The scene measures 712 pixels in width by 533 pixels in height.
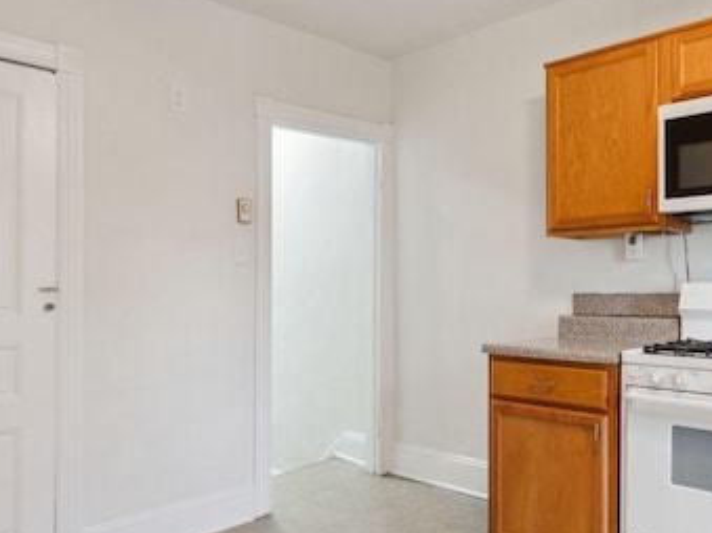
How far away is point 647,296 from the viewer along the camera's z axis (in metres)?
2.84

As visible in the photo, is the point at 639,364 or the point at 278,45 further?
the point at 278,45

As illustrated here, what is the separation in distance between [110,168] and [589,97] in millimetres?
1959

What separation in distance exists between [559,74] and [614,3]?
1.71 ft

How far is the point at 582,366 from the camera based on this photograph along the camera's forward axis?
2357mm

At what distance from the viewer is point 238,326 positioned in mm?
3400

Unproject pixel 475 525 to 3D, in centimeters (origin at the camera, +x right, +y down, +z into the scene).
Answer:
(56, 121, 314)

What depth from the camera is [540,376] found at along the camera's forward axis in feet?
8.13

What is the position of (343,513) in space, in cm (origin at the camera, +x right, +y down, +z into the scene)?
(-6, 122, 340)

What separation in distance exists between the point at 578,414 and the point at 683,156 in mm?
1006

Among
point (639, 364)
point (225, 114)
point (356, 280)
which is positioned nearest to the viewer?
point (639, 364)

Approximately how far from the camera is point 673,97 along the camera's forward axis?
2.51 m

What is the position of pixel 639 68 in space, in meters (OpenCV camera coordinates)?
(1.08, -0.75, 2.60)

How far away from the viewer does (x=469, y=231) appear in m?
3.66

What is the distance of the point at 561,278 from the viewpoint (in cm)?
321

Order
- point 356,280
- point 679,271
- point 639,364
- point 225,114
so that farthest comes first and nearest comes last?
point 356,280, point 225,114, point 679,271, point 639,364

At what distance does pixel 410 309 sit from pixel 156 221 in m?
1.47

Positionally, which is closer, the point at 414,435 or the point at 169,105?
the point at 169,105

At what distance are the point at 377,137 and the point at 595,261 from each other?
1.52 m

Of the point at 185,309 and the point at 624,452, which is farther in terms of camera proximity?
the point at 185,309

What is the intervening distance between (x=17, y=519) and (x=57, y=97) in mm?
1612

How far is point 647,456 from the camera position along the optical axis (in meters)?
2.17

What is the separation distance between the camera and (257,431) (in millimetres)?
3429
